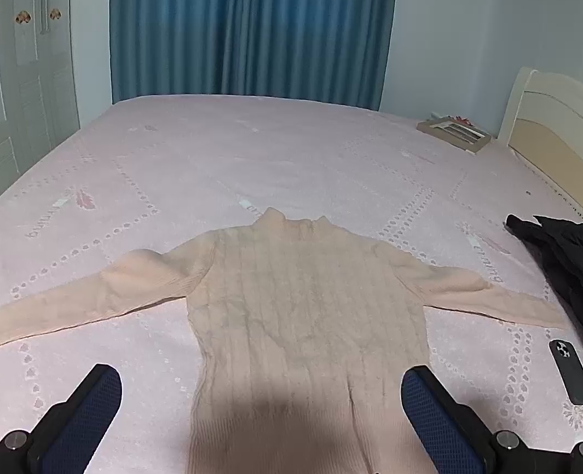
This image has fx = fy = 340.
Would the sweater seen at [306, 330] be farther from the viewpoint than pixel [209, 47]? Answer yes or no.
No
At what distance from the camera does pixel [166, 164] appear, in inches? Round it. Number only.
34
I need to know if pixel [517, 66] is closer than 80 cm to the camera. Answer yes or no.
No
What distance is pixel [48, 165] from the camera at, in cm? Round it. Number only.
84
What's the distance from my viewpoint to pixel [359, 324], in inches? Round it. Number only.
19
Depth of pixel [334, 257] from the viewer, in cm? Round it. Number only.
60
